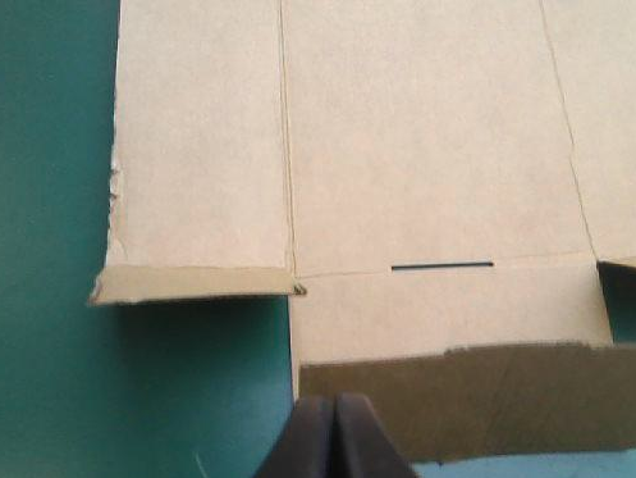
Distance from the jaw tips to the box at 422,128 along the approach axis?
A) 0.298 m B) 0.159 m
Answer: A
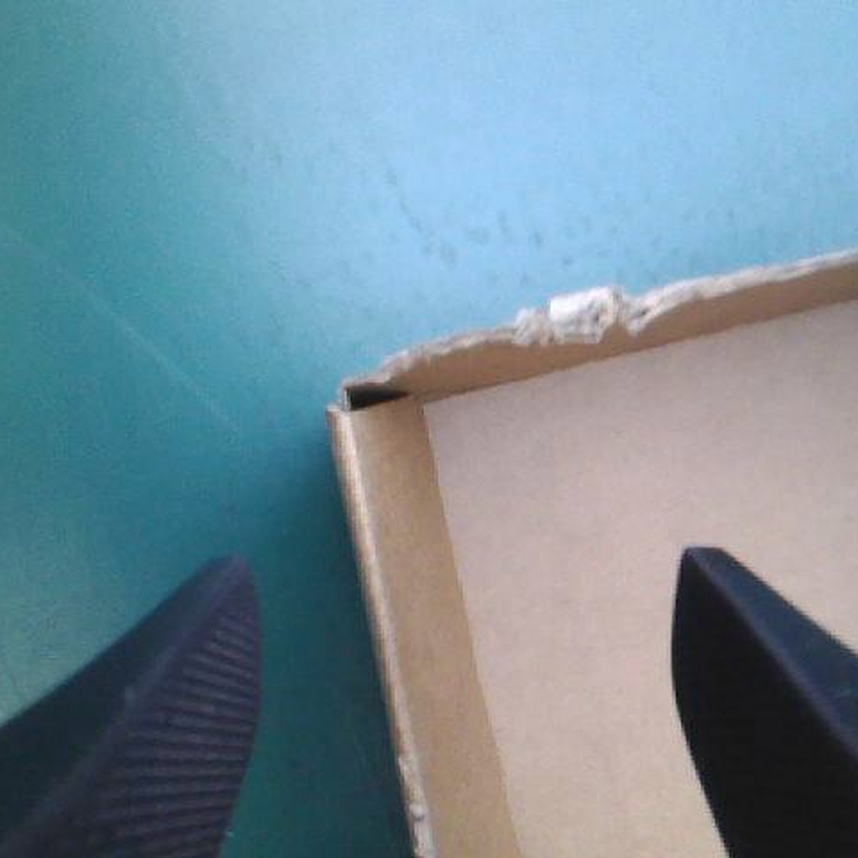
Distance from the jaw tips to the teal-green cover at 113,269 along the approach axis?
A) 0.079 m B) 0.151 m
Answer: B
